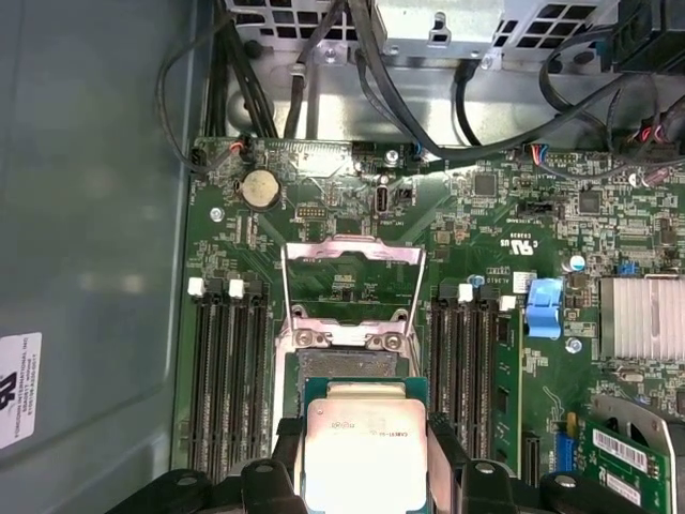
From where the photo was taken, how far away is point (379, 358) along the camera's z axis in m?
0.221

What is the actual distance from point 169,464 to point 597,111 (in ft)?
0.988

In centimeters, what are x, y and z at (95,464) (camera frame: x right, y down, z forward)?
(-9.1, 7.6, 15.7)

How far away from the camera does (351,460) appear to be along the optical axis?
146 millimetres

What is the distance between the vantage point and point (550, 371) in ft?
0.736

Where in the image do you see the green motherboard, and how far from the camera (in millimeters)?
[322,220], 232 millimeters

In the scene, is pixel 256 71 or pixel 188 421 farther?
pixel 256 71

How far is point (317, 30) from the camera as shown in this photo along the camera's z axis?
233 mm

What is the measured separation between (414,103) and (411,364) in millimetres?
152

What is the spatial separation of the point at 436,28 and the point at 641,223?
6.46 inches

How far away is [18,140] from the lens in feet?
0.373

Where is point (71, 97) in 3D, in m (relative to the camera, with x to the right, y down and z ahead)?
(-0.086, -0.052, 0.135)

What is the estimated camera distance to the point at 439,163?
0.769 ft

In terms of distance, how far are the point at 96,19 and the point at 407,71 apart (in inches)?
6.63

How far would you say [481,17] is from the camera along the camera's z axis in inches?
6.13

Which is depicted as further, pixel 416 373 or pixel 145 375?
pixel 416 373

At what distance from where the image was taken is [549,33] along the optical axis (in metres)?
0.233

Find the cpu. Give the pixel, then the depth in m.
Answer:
(364,443), 0.147 m

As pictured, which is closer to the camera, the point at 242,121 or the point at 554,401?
the point at 554,401
